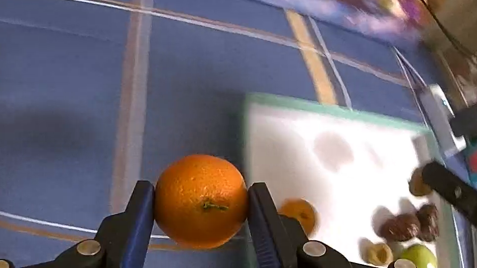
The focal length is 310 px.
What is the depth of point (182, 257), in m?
0.21
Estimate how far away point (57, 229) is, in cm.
18.8
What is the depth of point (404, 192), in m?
0.30
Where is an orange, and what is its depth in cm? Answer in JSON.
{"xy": [201, 195], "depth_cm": 10.5}
